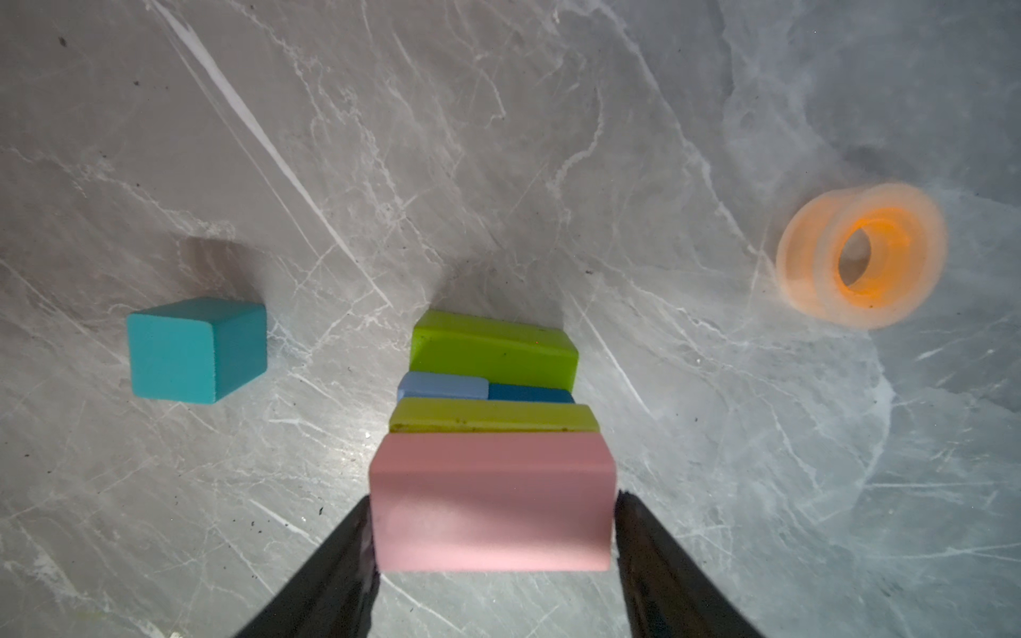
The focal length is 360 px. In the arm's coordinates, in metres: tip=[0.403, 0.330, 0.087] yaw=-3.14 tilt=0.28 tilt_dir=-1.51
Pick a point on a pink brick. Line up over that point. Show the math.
Pink brick: at (487, 501)
Spot straight below the gripper: (495, 514)
Gap right in the picture ~ -0.002 m
Gap up in the picture ~ 0.009 m
Picture right, in the arm's axes = (cos(yaw), sin(yaw)) = (cos(-3.14), sin(-3.14)) = (-1.000, -0.002)
Picture up, in the arm's axes = (-sin(yaw), cos(yaw)) = (0.002, -1.000)
Move = gap right * picture right + gap up * picture up = -0.002 * (-1.000, -0.002) + 0.009 * (0.002, -1.000) = (0.002, -0.009) m
Target = tip + move = (0.403, 0.330) + (0.002, -0.009) = (0.405, 0.321) m
Distance to move = sqrt(0.002**2 + (-0.009)**2) = 0.009 m
Lined up before moving (within 0.02 m)? 0.009 < 0.02, so yes
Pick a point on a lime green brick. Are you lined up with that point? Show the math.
Lime green brick: at (459, 344)
Spot straight below the gripper: (495, 514)
Gap right in the picture ~ -0.014 m
Gap up in the picture ~ 0.032 m
Picture right, in the arm's axes = (cos(yaw), sin(yaw)) = (cos(-3.14), sin(-3.14)) = (-1.000, -0.002)
Picture up, in the arm's axes = (-sin(yaw), cos(yaw)) = (0.002, -1.000)
Move = gap right * picture right + gap up * picture up = -0.014 * (-1.000, -0.002) + 0.032 * (0.002, -1.000) = (0.014, -0.032) m
Target = tip + move = (0.403, 0.330) + (0.014, -0.032) = (0.417, 0.298) m
Distance to move = sqrt(0.014**2 + (-0.032)**2) = 0.035 m
Lined up (within 0.02 m)? 0.035 >= 0.02, so no
